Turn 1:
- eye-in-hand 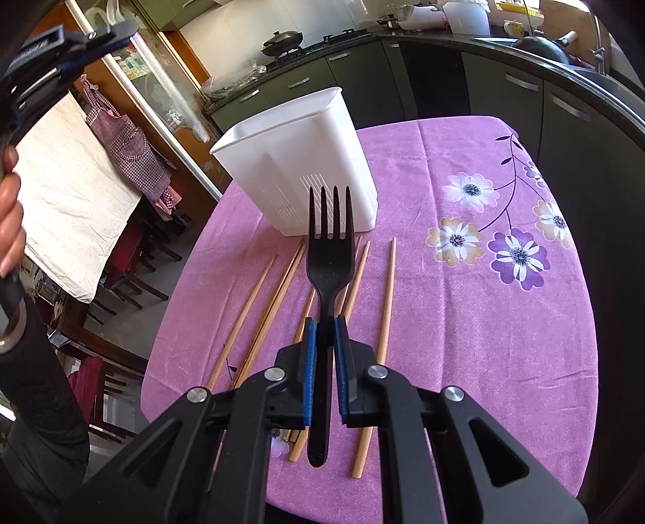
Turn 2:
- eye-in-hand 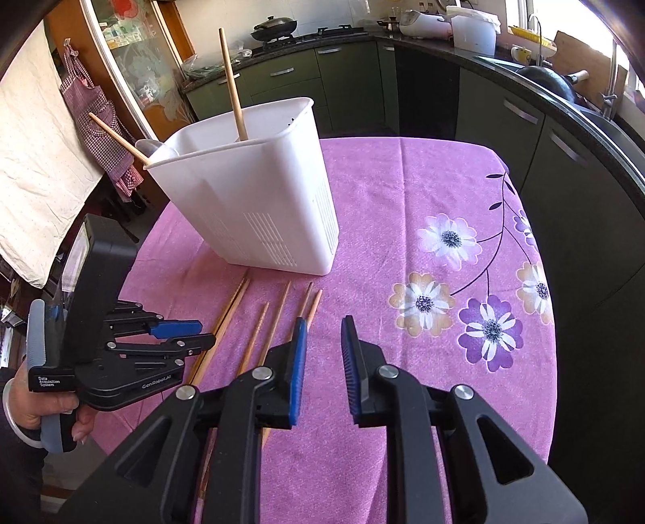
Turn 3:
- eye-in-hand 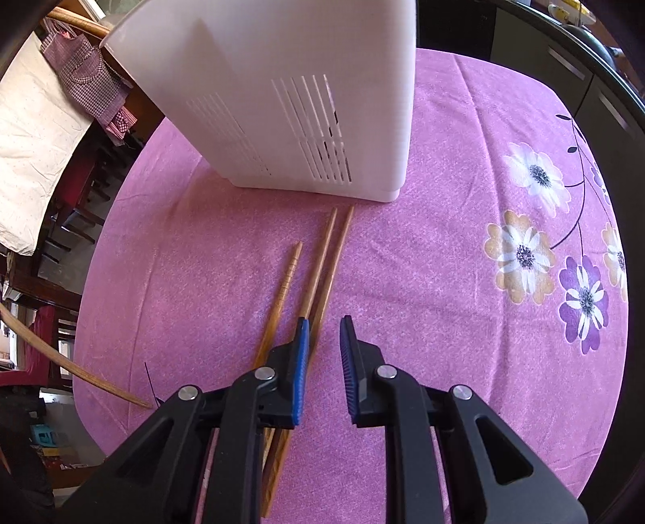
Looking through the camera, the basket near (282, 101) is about 3.5 inches away.
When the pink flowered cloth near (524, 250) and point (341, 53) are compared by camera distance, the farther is the pink flowered cloth near (524, 250).
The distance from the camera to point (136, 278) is 7.4 inches.
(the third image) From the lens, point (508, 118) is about 6.2 inches away.
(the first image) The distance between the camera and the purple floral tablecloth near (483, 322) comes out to 7.1 inches.
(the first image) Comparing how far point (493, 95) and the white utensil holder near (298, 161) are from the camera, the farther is point (493, 95).
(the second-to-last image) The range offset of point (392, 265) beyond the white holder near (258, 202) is 2.9 inches.
